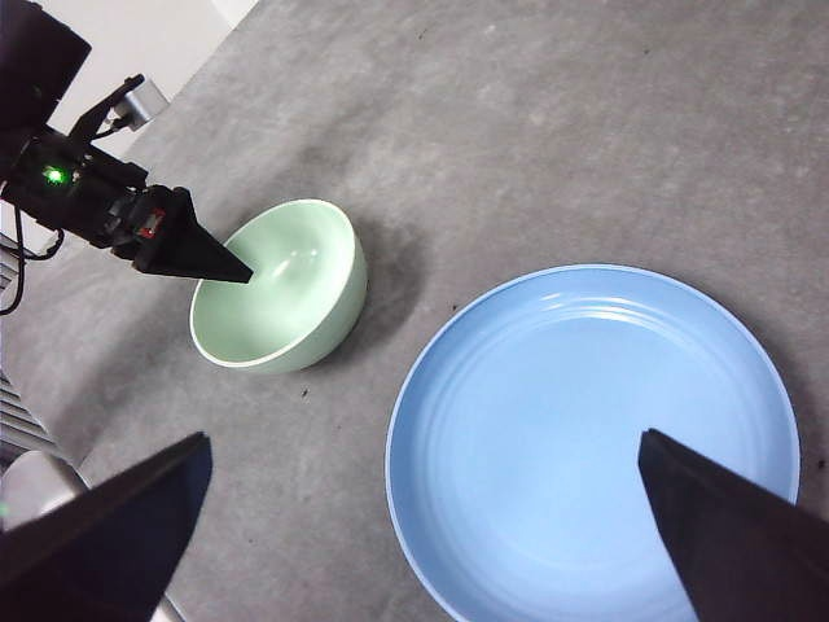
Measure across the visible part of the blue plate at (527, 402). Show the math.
Physical size ≈ 19.7 cm
Opposite edges: (387, 443), (797, 443)
Size in pixels = 797 - 387 = 410 px
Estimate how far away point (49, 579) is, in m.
0.078
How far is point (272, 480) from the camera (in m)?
0.383
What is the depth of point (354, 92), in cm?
57.4
